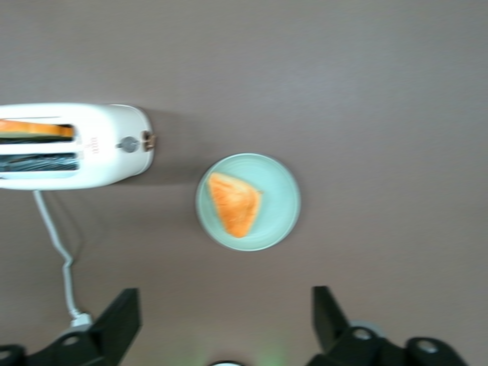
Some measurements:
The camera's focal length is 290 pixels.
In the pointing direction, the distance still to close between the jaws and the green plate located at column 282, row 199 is 43.0 centimetres.
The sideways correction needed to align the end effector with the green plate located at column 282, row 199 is 7.7 centimetres right.
